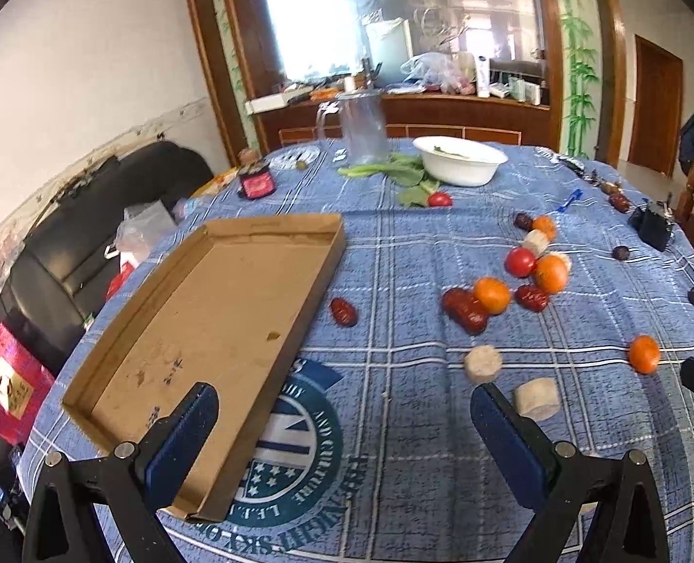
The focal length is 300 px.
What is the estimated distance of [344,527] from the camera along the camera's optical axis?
5.03 inches

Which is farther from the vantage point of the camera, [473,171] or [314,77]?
[314,77]

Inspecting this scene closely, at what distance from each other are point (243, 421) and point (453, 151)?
499mm

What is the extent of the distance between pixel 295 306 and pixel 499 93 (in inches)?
39.56

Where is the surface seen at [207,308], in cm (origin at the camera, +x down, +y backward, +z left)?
(2.8, -28.9, 14.6)

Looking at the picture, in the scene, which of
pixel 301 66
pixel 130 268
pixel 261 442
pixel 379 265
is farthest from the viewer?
pixel 301 66

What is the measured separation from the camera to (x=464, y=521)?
0.119 meters

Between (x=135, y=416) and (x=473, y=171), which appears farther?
(x=473, y=171)

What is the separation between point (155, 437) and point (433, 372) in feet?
0.596

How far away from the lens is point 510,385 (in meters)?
0.183

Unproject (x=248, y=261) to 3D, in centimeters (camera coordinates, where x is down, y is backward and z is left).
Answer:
(-2.4, -34.4, 11.8)

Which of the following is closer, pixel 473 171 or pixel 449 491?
pixel 449 491

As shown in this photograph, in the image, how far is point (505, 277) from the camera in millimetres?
265

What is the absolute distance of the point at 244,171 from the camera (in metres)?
0.471

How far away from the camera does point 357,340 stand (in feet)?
0.778

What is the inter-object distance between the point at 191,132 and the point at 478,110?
1420mm

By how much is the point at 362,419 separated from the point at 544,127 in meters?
1.055

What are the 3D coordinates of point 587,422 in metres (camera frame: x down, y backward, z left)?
(0.097, -0.142, -0.172)

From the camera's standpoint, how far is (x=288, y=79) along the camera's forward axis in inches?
47.27

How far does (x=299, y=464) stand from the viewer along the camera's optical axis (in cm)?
16.4

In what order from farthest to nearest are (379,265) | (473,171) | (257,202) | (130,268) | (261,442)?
(130,268)
(257,202)
(473,171)
(379,265)
(261,442)

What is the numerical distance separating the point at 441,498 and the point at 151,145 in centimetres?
149.9

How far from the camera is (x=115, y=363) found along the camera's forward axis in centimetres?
23.8
